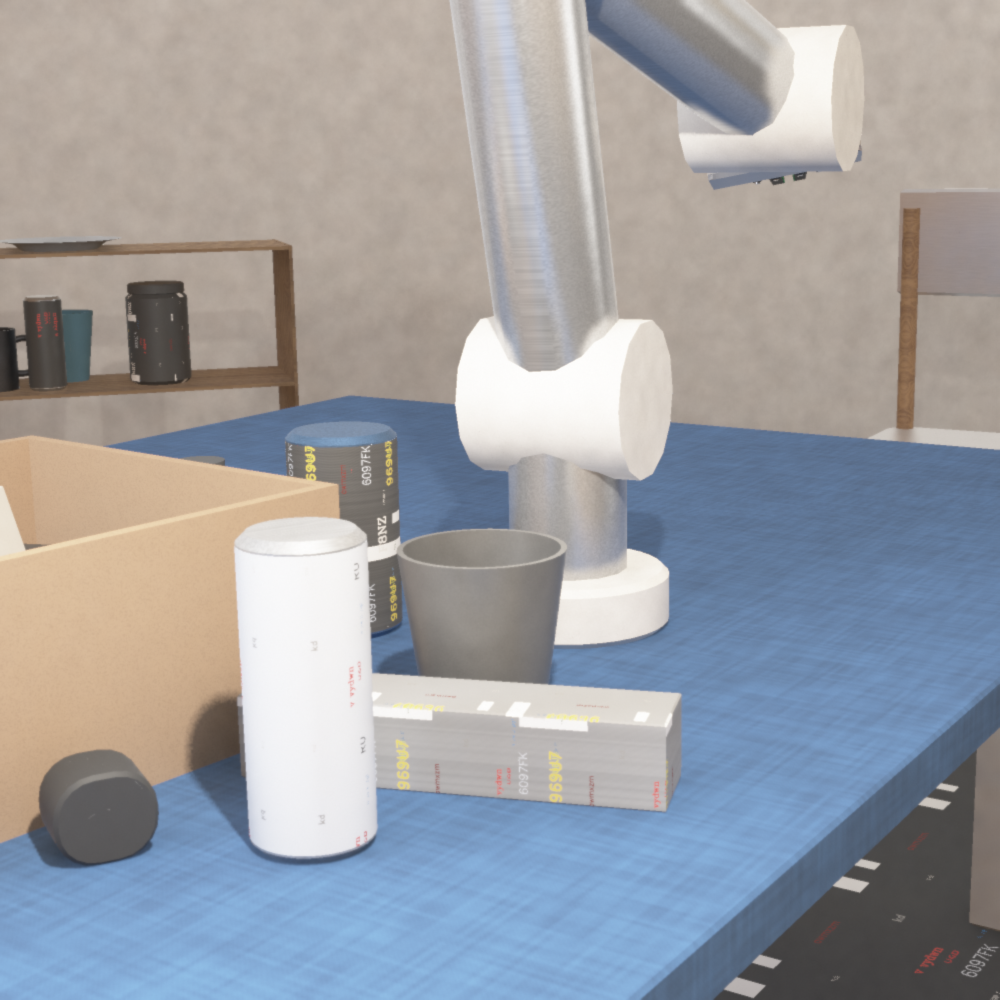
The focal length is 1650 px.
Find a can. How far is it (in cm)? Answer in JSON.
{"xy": [307, 687], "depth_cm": 65.0}
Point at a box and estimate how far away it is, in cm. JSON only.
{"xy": [524, 741], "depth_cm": 72.3}
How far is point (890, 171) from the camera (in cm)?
410.4
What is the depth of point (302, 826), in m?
0.662
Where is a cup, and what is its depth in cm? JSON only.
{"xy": [483, 603], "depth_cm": 77.7}
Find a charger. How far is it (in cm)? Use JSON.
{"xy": [98, 807], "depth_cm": 66.5}
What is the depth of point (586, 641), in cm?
94.6
